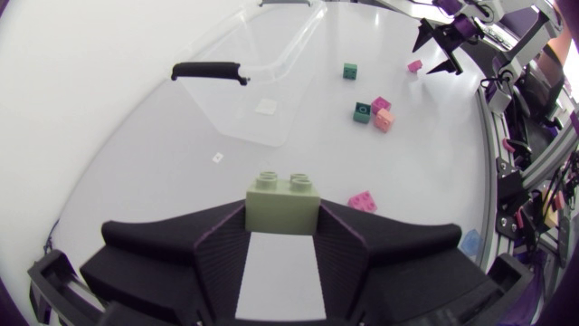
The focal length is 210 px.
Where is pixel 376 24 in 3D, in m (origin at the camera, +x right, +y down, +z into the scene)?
(0.370, -0.474, 0.627)

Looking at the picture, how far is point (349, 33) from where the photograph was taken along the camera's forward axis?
0.586 metres

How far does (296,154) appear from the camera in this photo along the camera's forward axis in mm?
344

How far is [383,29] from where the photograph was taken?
0.602 meters

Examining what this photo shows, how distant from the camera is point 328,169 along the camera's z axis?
32.0 centimetres

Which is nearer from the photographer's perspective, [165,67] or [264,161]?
[264,161]

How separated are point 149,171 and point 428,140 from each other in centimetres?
56.1

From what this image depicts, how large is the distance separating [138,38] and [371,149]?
64.2 centimetres

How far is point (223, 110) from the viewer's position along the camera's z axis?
0.308m

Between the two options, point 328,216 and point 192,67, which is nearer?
point 328,216

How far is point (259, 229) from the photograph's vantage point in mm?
90

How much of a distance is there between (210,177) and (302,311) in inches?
10.15

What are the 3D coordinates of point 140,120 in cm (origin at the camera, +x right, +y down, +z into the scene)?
(-38.1, -7.3, 46.0)

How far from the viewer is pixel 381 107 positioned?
0.355m

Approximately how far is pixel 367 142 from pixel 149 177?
425 mm

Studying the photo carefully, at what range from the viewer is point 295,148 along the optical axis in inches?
13.81

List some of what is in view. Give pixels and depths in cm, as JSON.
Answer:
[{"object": "container", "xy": [270, 100], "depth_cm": 26.0}, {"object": "brick", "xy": [281, 201], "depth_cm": 8.8}]

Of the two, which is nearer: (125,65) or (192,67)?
(192,67)
